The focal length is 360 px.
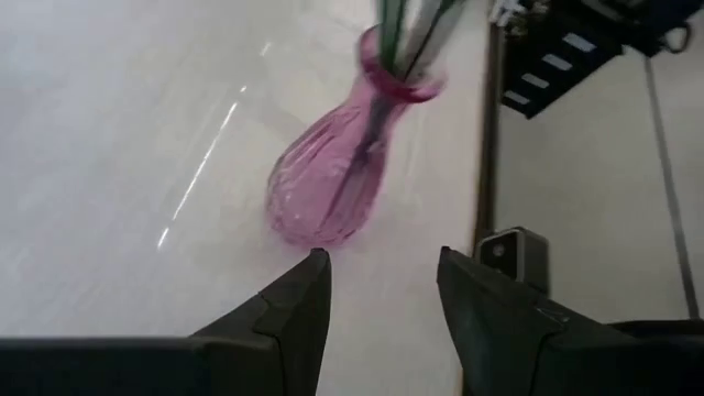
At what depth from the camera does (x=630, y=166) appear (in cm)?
203.9

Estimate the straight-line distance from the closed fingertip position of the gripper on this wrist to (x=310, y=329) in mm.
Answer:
39

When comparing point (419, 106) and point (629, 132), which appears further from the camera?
point (629, 132)

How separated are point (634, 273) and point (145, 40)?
7.052 ft

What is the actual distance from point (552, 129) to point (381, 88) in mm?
2101

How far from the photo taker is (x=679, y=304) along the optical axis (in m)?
1.74

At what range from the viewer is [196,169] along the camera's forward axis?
24.0cm

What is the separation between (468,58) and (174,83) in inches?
11.60

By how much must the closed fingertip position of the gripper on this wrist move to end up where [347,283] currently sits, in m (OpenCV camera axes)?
(-0.016, 0.037, 0.136)

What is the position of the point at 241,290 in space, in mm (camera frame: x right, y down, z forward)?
(-71, 55, 221)

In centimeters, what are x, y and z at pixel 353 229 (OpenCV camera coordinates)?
(-0.1, 1.7, 22.4)

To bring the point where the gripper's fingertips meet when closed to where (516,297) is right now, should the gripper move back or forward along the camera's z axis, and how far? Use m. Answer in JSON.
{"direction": "back", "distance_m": 0.037}

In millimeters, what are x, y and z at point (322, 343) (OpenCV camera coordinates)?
(-8, 36, 91)

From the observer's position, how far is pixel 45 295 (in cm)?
18.8

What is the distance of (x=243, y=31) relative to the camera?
298 mm

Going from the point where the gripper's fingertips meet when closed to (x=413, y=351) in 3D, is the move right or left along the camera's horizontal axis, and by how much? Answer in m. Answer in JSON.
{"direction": "right", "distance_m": 0.030}

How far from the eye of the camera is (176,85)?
25.8 centimetres

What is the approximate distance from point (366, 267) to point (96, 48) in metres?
0.25

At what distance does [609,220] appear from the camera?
1.80 m

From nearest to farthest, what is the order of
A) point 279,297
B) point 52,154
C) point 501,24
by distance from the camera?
point 279,297 < point 52,154 < point 501,24

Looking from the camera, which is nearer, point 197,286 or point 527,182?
point 197,286

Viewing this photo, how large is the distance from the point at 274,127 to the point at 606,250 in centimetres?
194.6

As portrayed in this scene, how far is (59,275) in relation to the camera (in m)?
0.19

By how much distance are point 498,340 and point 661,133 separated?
300.9 centimetres

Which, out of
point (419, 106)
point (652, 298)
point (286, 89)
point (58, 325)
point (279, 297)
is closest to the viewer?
point (279, 297)

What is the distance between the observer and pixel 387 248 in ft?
0.88

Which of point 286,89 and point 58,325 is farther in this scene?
point 286,89
